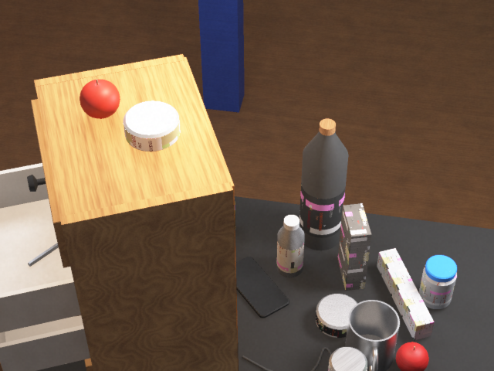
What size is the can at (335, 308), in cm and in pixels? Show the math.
Physical size ≈ 8.6 cm
Opposite edges: (327, 335), (340, 294)
Size in pixels = sqrt((340 - 327)^2 + (335 - 294)^2) = 43 px
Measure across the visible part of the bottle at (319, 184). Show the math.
Physical size ≈ 8.6 cm
Opposite edges: (301, 183), (345, 186)
Size in pixels = sqrt((345 - 301)^2 + (186 - 183)^2) = 44 px
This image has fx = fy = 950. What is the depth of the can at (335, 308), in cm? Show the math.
Depth = focal length * physical size / size in pixels = 950 * 8.6 / 43 = 190.0 cm
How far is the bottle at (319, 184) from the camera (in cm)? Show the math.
Depth = focal length * physical size / size in pixels = 950 * 8.6 / 44 = 185.7 cm
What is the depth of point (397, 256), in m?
1.893
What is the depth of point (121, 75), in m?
1.573
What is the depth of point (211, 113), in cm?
353.2
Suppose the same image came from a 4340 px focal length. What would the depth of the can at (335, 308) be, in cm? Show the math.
Depth = focal length * physical size / size in pixels = 4340 * 8.6 / 43 = 868.0 cm
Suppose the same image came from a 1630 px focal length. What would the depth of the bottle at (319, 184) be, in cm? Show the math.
Depth = focal length * physical size / size in pixels = 1630 * 8.6 / 44 = 318.6 cm
